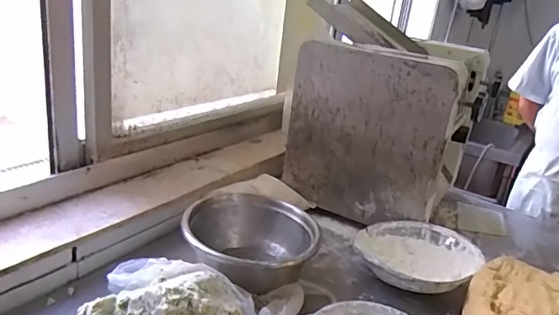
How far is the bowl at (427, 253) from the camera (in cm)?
90.6
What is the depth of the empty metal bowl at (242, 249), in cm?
86.0
